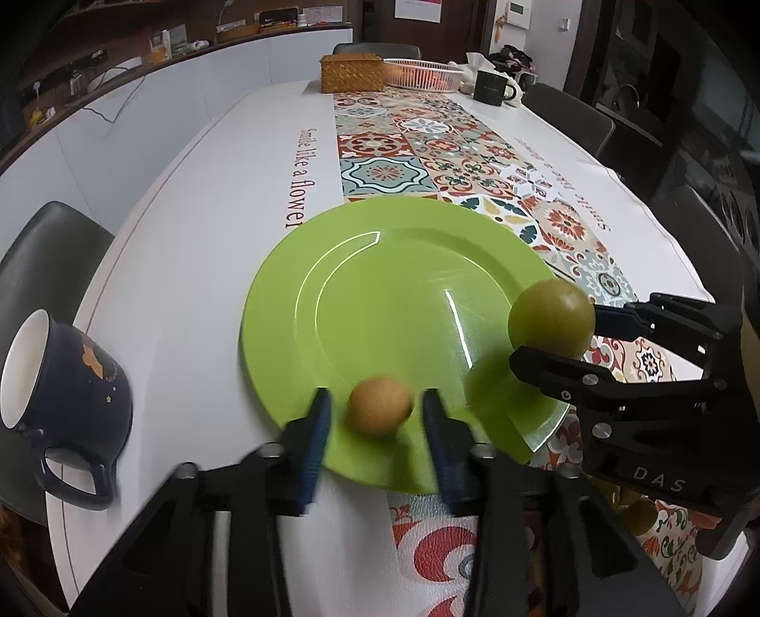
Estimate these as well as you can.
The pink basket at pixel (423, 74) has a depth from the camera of 55.4 cm.
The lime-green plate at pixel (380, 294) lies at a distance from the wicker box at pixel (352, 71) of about 67.4 cm.
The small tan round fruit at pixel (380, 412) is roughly 2.8 cm across.
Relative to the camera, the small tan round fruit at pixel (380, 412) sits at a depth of 12.0 cm.
